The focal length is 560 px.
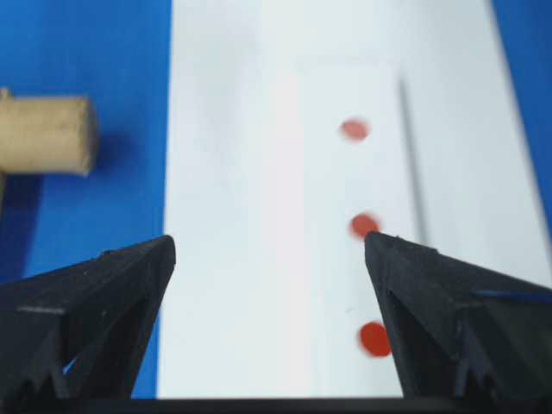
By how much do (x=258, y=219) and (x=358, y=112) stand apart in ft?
0.29

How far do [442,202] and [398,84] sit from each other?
8.4 centimetres

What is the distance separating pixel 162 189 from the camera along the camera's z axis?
0.34 m

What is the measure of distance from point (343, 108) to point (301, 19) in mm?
81

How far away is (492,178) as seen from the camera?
0.35 metres

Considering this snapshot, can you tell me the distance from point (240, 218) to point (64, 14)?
0.633 ft

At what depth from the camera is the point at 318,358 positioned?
300mm

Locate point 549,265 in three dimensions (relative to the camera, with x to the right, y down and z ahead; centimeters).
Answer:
(16.5, 3.0, 33.3)

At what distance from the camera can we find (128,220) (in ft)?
1.07

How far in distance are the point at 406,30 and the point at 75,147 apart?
0.23 meters

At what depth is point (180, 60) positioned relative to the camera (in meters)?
0.36

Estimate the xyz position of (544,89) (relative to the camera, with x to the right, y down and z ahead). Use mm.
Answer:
(181, -84, 372)

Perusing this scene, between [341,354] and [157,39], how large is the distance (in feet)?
0.78

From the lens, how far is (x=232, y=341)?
310 millimetres

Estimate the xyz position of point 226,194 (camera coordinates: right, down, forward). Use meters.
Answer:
(-0.028, -0.012, 0.337)

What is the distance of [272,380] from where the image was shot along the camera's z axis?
0.30 metres

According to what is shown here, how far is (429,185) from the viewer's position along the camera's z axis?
0.34 metres

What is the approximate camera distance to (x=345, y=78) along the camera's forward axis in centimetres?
35.8
